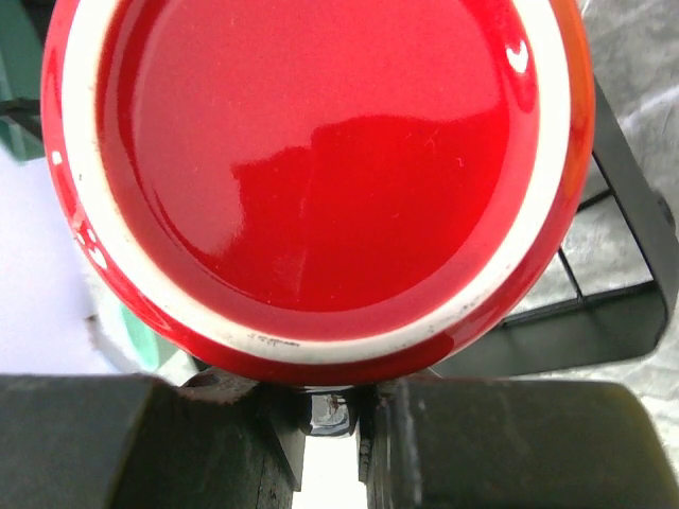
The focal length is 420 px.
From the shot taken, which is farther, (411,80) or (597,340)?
(597,340)

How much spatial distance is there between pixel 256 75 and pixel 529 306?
165 millimetres

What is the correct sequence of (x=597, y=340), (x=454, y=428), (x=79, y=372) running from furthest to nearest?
(x=79, y=372), (x=597, y=340), (x=454, y=428)

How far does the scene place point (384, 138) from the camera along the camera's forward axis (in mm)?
76

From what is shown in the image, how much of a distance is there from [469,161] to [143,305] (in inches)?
2.47

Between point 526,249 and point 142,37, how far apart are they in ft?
0.255

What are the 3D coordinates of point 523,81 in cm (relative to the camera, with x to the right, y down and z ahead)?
(3.1, -3.0, 7.2)

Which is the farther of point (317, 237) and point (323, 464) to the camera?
point (323, 464)

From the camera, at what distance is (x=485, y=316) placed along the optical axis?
73 mm

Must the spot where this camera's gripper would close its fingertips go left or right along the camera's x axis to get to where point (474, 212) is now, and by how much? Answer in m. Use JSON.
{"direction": "right", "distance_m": 0.029}

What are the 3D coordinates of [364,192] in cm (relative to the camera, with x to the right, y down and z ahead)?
(0.3, -1.1, 7.7)

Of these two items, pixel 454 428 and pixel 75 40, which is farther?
pixel 75 40

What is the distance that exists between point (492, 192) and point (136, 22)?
70 mm

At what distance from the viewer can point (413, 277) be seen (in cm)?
7.8

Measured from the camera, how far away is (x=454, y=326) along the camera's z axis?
0.072m

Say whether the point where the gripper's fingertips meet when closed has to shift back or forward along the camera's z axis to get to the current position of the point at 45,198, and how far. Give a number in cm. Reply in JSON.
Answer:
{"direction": "forward", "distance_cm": 53.9}

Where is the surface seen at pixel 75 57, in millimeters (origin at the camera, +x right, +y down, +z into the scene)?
(-45, -32, 69)

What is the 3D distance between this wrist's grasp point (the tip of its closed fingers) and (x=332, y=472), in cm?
26.8

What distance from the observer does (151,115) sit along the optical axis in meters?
0.076

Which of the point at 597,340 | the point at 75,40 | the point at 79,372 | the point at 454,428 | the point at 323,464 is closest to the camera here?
the point at 454,428

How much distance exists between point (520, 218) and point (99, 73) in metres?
0.077

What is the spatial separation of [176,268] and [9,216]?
0.779m

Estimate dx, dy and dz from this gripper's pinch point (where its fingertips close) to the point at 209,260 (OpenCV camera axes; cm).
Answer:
(-2.1, -1.7, -7.1)

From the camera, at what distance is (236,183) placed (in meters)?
0.078

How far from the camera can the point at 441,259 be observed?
78mm

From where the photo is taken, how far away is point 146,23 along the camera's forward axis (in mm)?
73

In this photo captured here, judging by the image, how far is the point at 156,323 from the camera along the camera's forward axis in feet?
0.233
